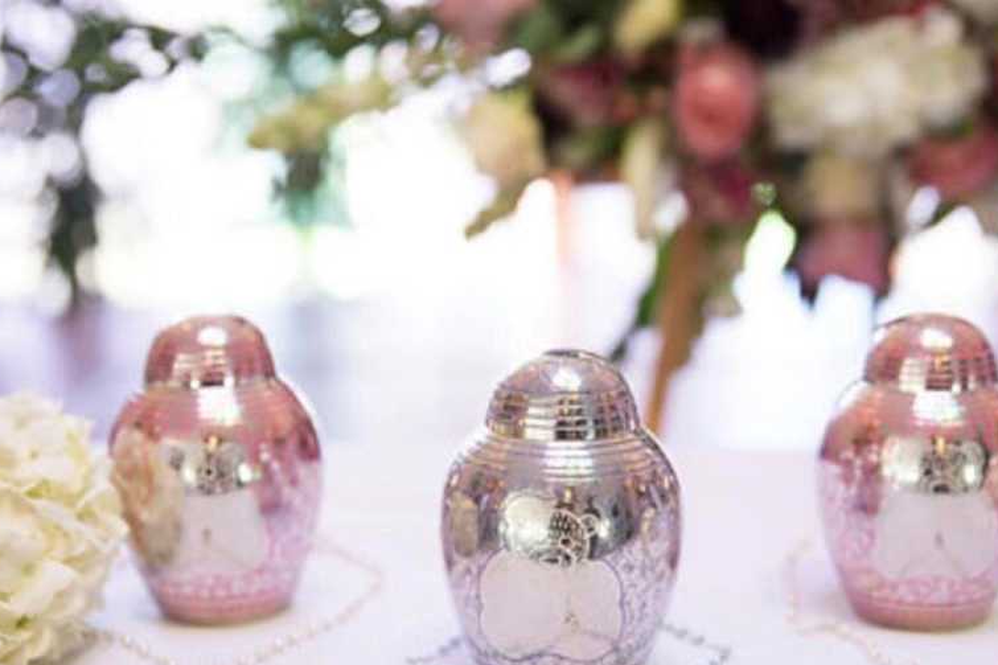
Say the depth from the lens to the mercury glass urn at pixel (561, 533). 91.9 centimeters
